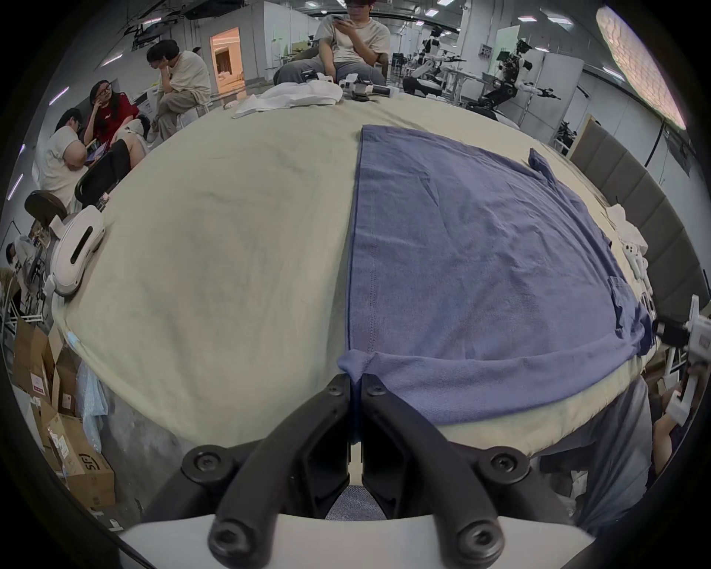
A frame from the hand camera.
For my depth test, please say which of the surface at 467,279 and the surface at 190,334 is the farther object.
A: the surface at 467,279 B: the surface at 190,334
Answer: A
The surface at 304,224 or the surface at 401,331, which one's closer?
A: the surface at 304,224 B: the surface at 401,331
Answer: B
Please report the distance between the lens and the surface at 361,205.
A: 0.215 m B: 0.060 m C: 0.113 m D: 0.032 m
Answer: A
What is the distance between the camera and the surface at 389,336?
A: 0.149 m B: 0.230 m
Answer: A
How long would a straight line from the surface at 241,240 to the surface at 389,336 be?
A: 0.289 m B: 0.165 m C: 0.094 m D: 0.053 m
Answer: B
